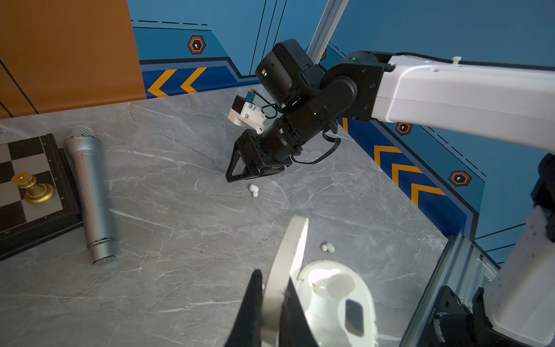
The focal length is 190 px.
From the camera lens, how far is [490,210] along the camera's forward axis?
518 millimetres

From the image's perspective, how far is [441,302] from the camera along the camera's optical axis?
423 mm

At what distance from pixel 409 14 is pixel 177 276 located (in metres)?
0.79

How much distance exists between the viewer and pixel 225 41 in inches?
21.01

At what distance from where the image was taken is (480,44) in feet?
1.47

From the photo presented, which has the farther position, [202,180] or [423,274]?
[423,274]

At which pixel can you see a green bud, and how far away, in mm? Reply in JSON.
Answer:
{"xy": [329, 247], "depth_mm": 406}

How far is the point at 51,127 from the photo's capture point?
374mm

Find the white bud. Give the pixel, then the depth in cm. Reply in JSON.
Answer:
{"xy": [253, 190], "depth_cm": 43.7}

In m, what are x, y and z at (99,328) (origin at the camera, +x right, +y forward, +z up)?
(-0.223, 0.253, -0.193)

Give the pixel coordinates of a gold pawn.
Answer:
(32, 189)

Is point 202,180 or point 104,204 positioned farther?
point 202,180

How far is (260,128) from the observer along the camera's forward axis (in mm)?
342

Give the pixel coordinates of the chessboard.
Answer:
(18, 168)

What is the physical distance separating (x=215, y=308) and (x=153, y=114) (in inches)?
16.33

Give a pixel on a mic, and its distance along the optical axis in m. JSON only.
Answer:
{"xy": [90, 192], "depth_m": 0.305}

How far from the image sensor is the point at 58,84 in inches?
15.25

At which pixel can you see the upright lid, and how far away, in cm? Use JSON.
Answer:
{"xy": [295, 240], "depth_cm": 9.1}

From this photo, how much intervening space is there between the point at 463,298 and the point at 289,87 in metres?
0.61

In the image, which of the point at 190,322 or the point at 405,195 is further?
the point at 405,195

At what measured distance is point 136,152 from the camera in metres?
0.40

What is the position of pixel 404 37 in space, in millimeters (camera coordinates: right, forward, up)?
(379, 548, 348)

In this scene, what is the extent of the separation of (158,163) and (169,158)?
0.02 m
